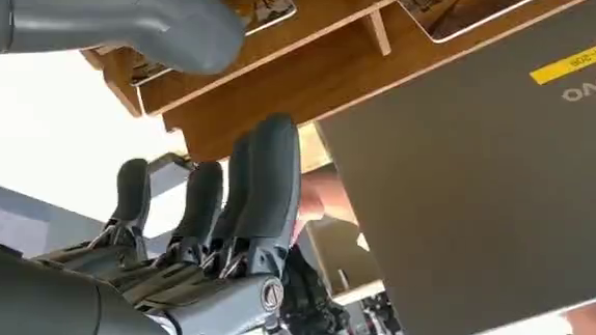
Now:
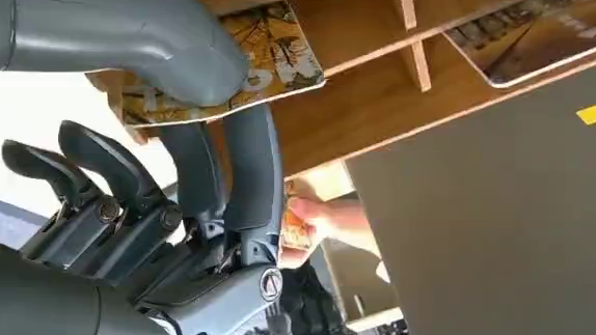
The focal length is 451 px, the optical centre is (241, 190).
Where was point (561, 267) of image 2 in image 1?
[516, 213]
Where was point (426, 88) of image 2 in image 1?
[386, 52]
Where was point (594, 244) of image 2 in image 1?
[544, 191]
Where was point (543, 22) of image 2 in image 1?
out of view
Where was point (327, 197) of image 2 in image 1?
[306, 169]
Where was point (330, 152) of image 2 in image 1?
[307, 114]
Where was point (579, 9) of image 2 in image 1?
out of view
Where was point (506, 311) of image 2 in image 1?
[468, 256]
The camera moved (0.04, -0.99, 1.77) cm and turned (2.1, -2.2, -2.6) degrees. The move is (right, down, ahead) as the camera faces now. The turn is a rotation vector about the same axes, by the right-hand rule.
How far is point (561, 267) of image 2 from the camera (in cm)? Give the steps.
Same point in image 1: (516, 213)
Lens distortion: small
Without the rotation = (516, 213) rotated by (-2.1, 2.2, 2.6) degrees = (539, 244)
Shift in y = 244 − 267 = -23 px
Pixels from centre = 244 − 190 = 54 px
Depth = (focal length × move down − pixels from centre × move ahead) / shift = (451 × (-0.99) − 54 × 1.77) / (-23) = (-446.49 − 95.58) / (-23) = -542.07 / (-23) = 23.6 cm
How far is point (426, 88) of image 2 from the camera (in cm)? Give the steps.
Same point in image 1: (386, 52)
Lens distortion: small
Without the rotation = (386, 52) rotated by (-2.1, 2.2, 2.6) degrees = (410, 75)
Shift in x = 410 − 426 = -16 px
Pixels from centre = 410 − 241 = 169 px
Depth = (focal length × move right − pixels from centre × move ahead) / shift = (451 × 0.04 − 169 × 1.77) / (-16) = (18.04 − 299.13) / (-16) = -281.09 / (-16) = 17.6 cm
